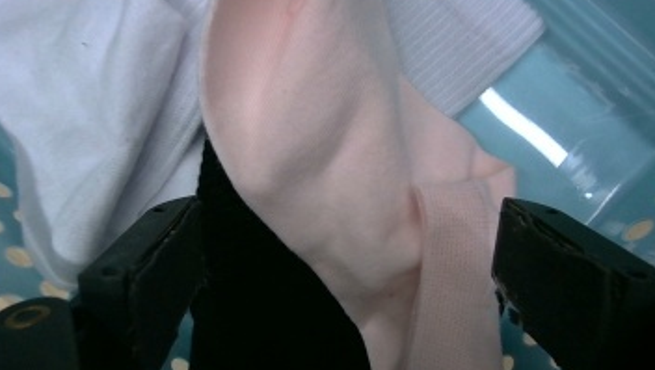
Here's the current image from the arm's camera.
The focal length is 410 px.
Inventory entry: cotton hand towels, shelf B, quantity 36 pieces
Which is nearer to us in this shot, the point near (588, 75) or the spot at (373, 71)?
spot at (373, 71)
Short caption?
Gripper over assorted fabrics
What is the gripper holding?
Nothing, as far as can be seen
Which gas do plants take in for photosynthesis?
Carbon dioxide
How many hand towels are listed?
The entry lists 36 pieces.
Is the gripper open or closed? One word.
Open
